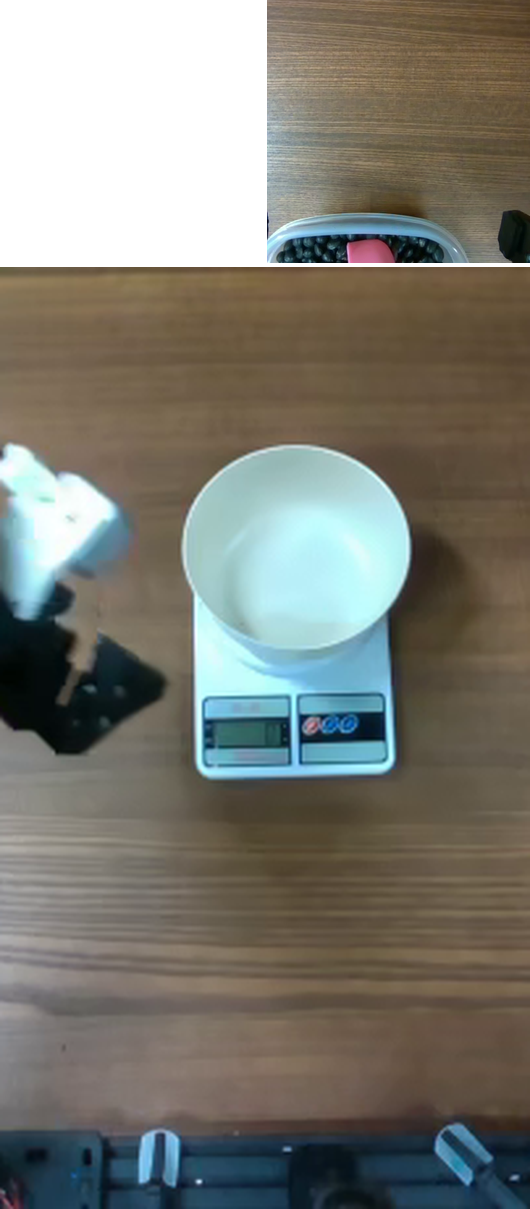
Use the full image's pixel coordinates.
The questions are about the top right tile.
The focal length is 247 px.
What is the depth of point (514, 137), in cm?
24.4
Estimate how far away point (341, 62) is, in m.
0.25
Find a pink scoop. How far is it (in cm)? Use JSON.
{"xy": [370, 253], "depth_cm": 18.6}
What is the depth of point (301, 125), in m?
0.25
